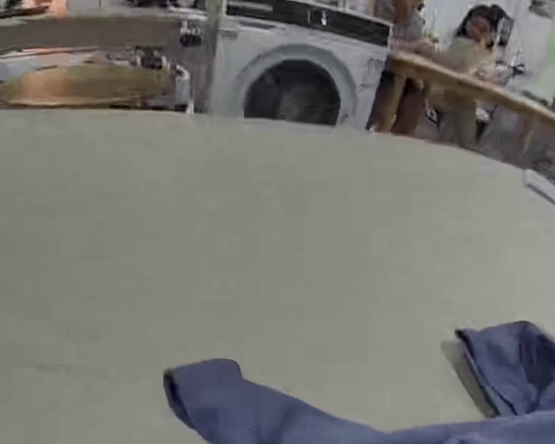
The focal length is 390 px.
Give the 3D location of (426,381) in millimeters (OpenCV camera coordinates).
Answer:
(127, 129, 290)

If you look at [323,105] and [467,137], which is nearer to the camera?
[323,105]

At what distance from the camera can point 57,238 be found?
34.0cm

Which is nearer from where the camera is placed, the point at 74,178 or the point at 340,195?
the point at 74,178

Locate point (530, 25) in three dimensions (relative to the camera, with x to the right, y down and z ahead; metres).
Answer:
(4.188, -3.376, 5.094)

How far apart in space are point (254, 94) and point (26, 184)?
98.4cm

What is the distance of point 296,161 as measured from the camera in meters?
0.64

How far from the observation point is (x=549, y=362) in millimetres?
296

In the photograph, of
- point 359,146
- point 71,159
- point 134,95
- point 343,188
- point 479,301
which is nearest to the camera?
point 479,301

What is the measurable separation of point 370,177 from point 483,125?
4272 millimetres

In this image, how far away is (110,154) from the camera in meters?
0.53

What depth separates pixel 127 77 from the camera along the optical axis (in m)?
1.52

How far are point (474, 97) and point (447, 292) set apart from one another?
1408mm

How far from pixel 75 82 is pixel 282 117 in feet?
2.81

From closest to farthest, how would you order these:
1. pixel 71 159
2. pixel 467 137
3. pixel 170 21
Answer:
pixel 71 159
pixel 170 21
pixel 467 137

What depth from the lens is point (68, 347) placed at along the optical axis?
0.24m

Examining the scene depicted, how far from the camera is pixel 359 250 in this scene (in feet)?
1.44

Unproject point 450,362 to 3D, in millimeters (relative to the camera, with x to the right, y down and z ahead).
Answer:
(160, 122, 314)

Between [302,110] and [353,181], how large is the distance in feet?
2.74

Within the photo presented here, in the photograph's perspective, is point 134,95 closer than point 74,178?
No

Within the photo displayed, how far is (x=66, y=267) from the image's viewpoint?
0.31 meters

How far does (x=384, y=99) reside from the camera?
4.824 feet

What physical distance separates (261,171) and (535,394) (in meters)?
0.45
